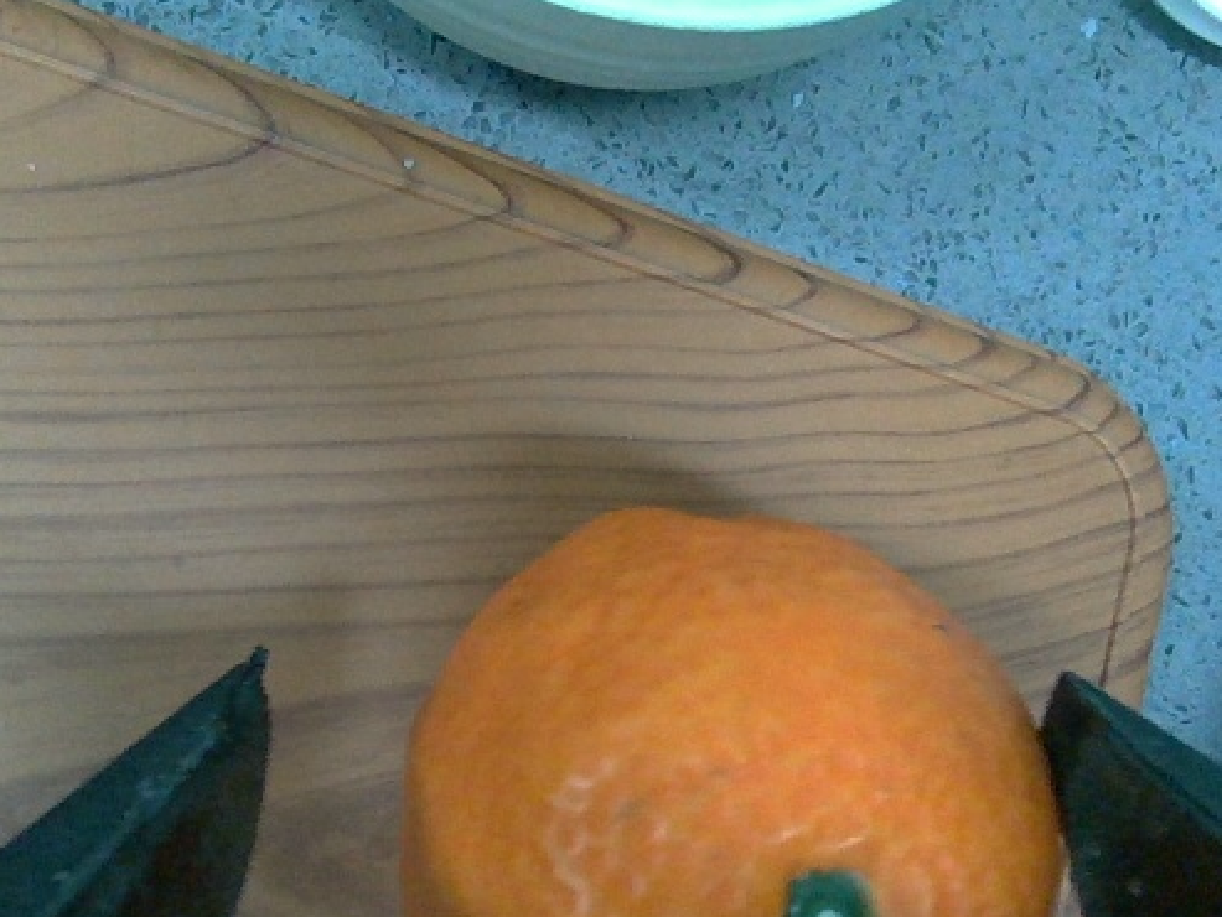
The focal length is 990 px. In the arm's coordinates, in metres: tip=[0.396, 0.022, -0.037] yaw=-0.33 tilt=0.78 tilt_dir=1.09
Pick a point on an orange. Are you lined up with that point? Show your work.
Orange: at (727, 809)
Spot straight below the gripper: (652, 705)
Gap right in the picture ≈ 0.001 m
Gap up in the picture ≈ -0.010 m
Picture right, in the arm's axes = (cos(yaw), sin(yaw)) = (cos(-0.33), sin(-0.33)) = (0.946, -0.324)
Picture up, in the arm's axes = (-sin(yaw), cos(yaw)) = (0.324, 0.946)
Move = gap right × picture right + gap up × picture up = 0.001 × (0.946, -0.324) + (-0.010) × (0.324, 0.946) = (-0.002, -0.010) m
Target = tip + move = (0.396, 0.022) + (-0.002, -0.010) = (0.394, 0.012) m
Distance to move = √((-0.002)² + (-0.010)²) = 0.010 m
Lined up (within 0.02 m)? 0.010 < 0.02, so yes
